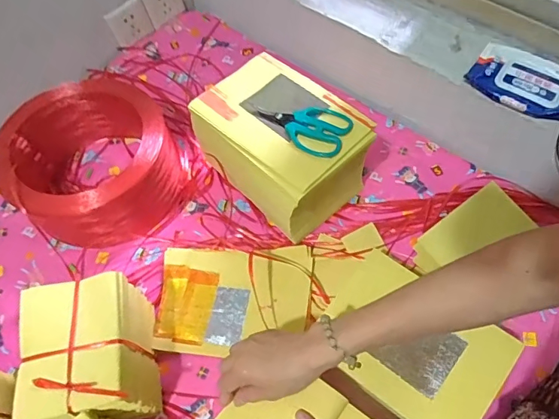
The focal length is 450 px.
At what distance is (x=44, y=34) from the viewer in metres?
1.09

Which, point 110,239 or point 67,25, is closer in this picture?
point 110,239

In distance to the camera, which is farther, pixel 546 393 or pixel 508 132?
pixel 508 132

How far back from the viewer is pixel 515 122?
657mm

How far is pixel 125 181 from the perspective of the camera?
0.71 m

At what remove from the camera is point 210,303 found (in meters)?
0.69

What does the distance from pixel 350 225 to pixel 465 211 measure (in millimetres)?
183

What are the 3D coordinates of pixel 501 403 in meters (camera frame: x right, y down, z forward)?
(0.293, 0.257, 0.557)

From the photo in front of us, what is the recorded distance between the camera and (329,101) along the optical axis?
0.67 metres

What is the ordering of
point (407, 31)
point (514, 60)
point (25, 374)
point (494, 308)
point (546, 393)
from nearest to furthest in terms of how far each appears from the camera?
point (494, 308)
point (546, 393)
point (25, 374)
point (514, 60)
point (407, 31)

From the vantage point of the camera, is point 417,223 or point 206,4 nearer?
point 417,223

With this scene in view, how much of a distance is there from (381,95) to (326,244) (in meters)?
0.31

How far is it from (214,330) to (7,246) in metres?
0.40

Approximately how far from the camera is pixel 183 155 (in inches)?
32.71

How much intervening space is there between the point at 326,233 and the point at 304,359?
31.8 centimetres

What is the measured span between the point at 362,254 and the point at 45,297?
43.8 centimetres

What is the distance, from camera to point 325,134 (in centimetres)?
63.3

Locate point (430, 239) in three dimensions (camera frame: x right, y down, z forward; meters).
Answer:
(0.225, 0.045, 0.651)

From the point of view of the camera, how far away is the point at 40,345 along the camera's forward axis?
1.828ft

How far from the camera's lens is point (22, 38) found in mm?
1100

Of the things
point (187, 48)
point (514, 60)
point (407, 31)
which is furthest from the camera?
point (187, 48)

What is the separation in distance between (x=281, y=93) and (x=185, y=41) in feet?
1.36

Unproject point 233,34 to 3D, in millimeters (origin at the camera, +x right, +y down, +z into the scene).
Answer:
(-95, -374, 1007)
